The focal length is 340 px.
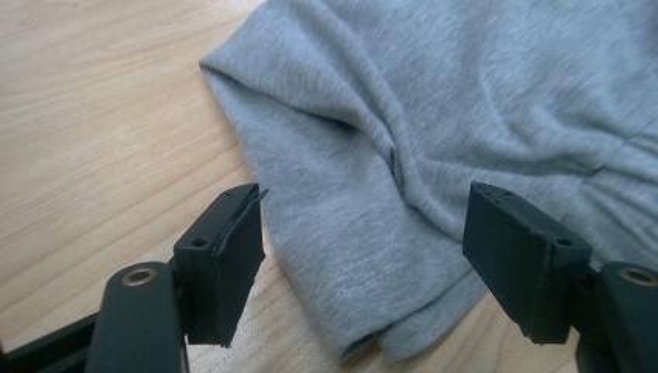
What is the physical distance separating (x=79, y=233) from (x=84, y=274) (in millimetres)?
17

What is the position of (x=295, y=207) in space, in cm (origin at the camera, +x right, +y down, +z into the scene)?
(-1.2, 0.8, 12.4)

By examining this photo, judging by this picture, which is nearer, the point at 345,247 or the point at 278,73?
the point at 345,247

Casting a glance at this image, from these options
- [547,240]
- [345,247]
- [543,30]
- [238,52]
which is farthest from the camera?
[238,52]

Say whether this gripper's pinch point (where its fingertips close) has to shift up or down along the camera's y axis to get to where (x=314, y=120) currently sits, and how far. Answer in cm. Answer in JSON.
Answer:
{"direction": "up", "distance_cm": 3.4}

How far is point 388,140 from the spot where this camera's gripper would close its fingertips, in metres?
0.025

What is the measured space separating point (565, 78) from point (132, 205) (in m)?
0.165

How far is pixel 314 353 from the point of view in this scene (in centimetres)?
10.7

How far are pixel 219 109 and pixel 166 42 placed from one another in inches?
2.41

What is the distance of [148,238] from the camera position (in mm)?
127

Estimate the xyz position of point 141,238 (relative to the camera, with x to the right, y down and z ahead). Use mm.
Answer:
(-71, 20, 127)

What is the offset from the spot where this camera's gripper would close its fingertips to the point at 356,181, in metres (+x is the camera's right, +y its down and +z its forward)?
(-0.001, -0.008, 0.009)

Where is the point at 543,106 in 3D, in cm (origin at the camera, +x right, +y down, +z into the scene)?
(7.1, -2.6, 10.9)

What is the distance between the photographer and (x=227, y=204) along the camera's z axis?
0.270 ft

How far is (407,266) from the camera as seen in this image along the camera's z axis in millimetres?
102

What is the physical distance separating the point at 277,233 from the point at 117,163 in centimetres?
8.0

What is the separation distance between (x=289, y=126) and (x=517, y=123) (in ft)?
0.274

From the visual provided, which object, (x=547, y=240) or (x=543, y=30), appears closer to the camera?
(x=547, y=240)

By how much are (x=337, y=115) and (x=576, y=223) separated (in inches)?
3.34

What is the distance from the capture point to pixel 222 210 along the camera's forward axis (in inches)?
3.13

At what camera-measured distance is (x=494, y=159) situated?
0.364ft

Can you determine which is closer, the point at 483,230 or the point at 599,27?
the point at 483,230

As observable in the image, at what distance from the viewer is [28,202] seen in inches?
5.30

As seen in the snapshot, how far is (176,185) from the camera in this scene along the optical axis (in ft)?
0.453

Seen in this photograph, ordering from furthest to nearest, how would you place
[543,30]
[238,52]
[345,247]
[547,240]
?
[238,52]
[543,30]
[345,247]
[547,240]

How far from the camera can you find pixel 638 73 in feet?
0.357

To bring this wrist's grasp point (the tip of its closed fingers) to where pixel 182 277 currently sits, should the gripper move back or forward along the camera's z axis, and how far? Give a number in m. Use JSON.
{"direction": "back", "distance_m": 0.047}
